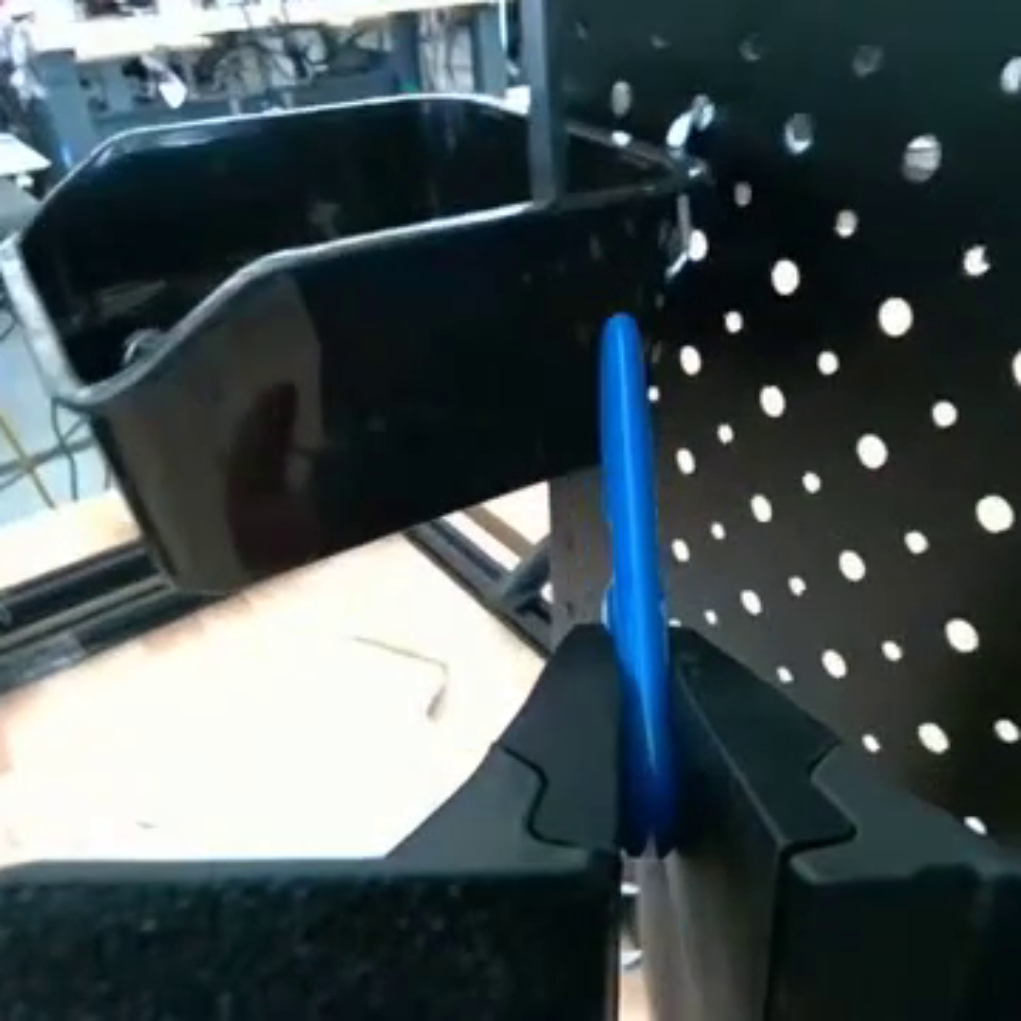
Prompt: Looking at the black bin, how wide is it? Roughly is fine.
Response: 4 inches

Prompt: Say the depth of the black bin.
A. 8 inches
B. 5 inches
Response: B. 5 inches

